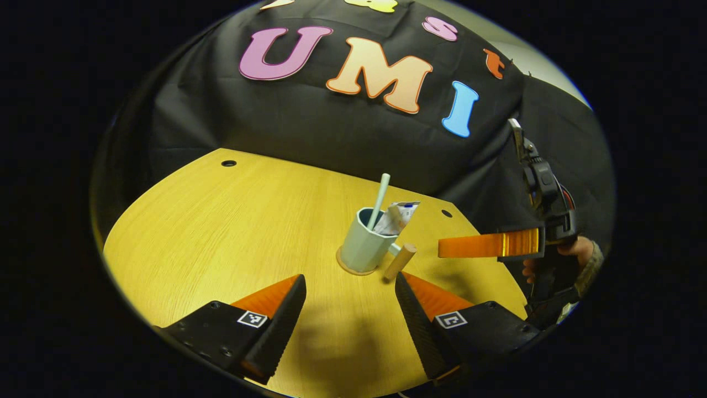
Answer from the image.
Q1. In terms of distance to the camera, which is greater: pixel (x=425, y=131) or pixel (x=409, y=249)? Tell me briefly.
A1. Pixel (x=425, y=131), I'd say.

Q2. From the camera, how far is pixel (x=380, y=248), in inches? Tell me briefly.
A2. 10.5 inches.

Q3. What's the distance from my viewpoint to pixel (x=371, y=315), in inches? Tell me briefly.
A3. Roughly 8.8 inches.

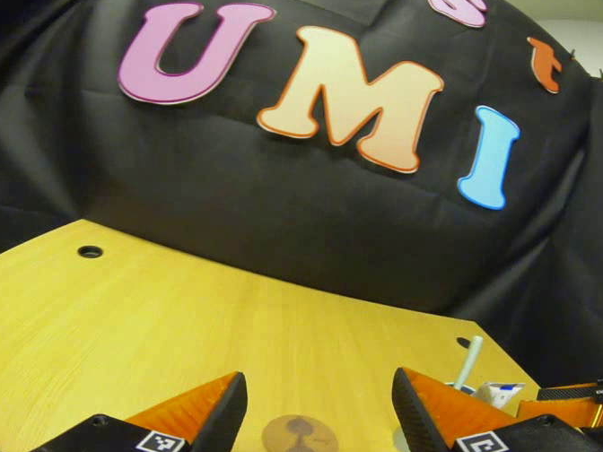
Q4. In terms of distance to the camera, which is greater: pixel (x=275, y=239) or pixel (x=453, y=404)? Tell me briefly.
A4. Pixel (x=275, y=239), I'd say.

Q5. From the camera, how far is pixel (x=424, y=322), in inches? Tell me briefly.
A5. 24.5 inches.

Q6. What's the distance from my viewpoint to pixel (x=146, y=317), in inches? Tell me briefly.
A6. Roughly 13.8 inches.

